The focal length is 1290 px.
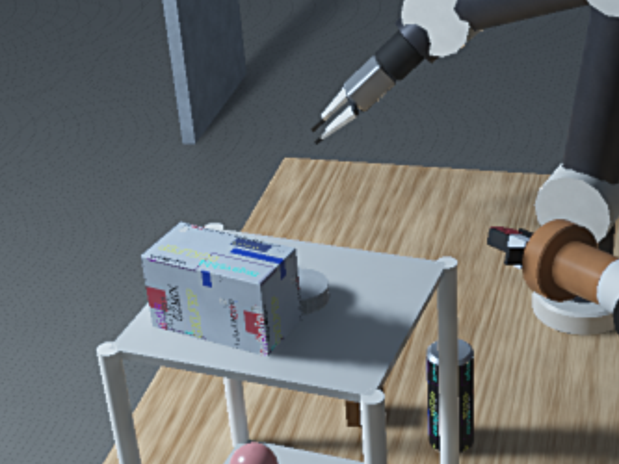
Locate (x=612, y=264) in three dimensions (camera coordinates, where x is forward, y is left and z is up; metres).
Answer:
(1.248, -0.297, -0.032)

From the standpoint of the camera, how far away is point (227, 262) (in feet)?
3.779

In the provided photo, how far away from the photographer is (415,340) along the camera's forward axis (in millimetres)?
1666

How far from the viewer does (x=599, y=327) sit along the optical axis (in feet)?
5.372

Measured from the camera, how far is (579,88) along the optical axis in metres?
1.519

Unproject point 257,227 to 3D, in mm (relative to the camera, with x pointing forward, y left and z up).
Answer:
(1946, 78, 7)

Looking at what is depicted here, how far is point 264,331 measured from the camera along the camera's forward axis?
114.3cm

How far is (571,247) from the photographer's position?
1.304 metres

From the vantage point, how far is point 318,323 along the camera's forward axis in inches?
47.15

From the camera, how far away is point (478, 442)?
148.3cm

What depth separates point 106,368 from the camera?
1187 millimetres

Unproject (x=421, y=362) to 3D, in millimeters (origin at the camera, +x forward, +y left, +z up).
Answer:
(1624, -141, -166)
